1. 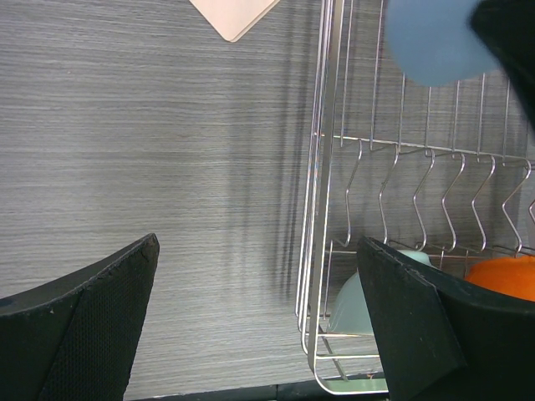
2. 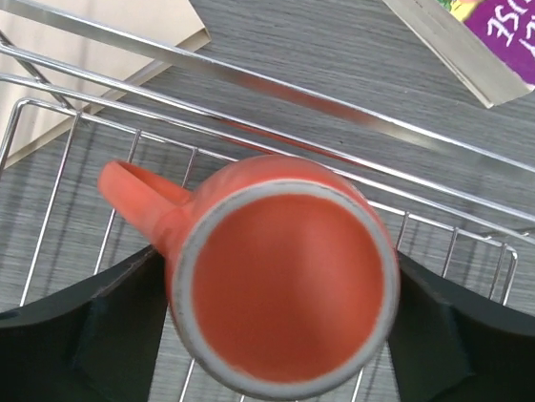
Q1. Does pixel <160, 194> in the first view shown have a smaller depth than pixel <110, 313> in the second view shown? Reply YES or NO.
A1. NO.

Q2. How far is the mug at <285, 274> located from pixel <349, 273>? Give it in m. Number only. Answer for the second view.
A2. 0.017

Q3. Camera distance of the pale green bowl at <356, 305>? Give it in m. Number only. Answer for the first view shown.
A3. 0.244

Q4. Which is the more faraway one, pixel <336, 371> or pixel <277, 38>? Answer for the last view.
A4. pixel <277, 38>

